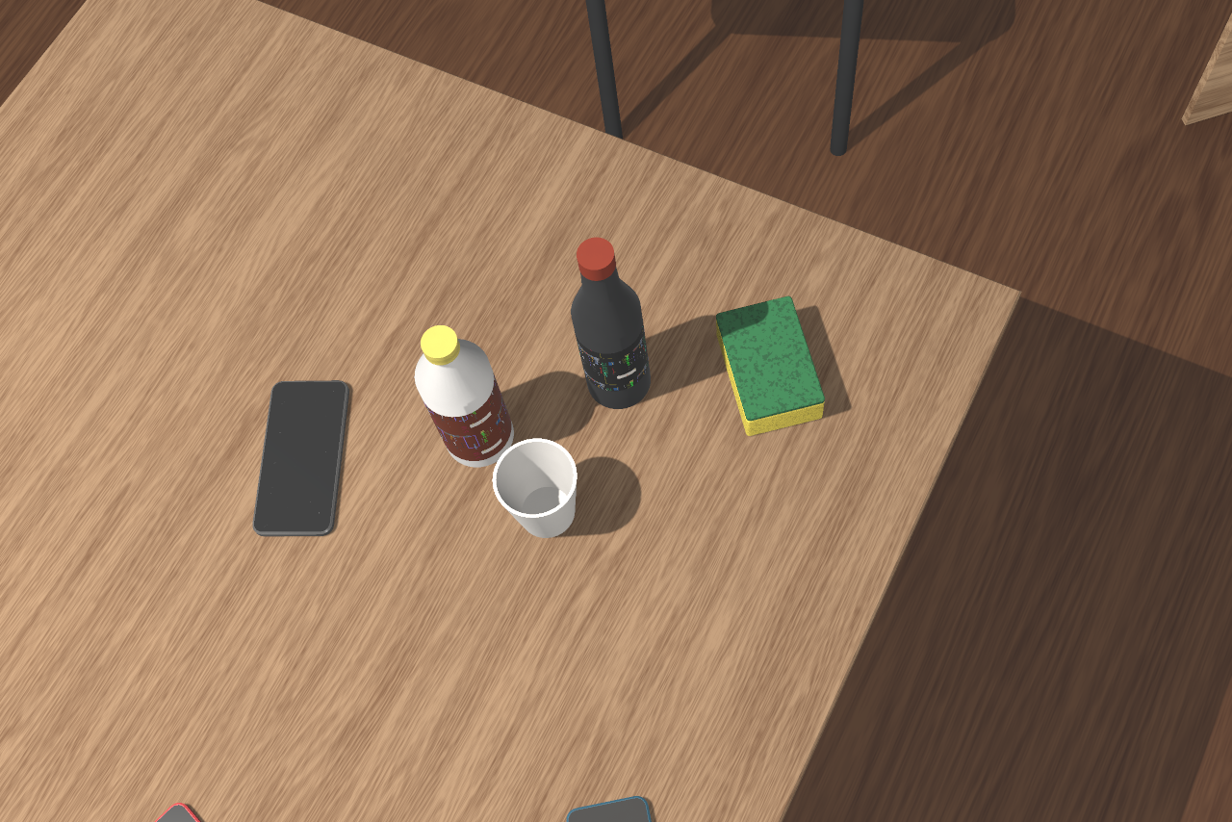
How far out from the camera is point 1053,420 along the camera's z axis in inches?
82.96

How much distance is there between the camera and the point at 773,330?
4.163ft

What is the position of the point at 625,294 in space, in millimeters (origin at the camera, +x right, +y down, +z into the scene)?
(8, -97, 1151)

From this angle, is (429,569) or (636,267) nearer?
(429,569)

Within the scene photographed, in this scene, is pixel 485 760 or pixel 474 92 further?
pixel 474 92

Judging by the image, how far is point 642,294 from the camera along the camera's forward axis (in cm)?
134.2

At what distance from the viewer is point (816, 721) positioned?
116.0 cm

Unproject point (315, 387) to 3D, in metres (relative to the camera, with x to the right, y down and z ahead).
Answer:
(-0.286, -0.022, 1.321)

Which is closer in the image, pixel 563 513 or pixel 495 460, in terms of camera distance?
pixel 563 513

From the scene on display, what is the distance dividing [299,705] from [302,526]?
0.528ft

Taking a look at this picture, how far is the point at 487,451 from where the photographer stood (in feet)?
4.119

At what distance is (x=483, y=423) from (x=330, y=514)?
17.8 cm

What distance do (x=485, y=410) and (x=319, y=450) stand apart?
0.196m

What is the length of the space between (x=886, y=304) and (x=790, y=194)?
3.374 ft

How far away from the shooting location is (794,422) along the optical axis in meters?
1.264

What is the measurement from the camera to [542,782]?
45.61 inches

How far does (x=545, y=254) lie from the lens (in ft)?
4.494

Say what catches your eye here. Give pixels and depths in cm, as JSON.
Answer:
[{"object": "bottle", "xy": [609, 329], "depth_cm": 116.0}, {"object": "phone", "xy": [301, 458], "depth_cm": 129.1}]
